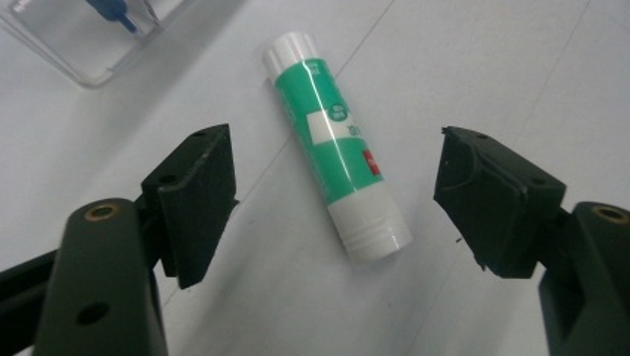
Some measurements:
Can you tell whether the glue stick at (336, 144) is broader than 0.054m? (Y/N)
N
Give the true size of the glue stick at (336, 144) along its longest axis. In m, please.
0.096m
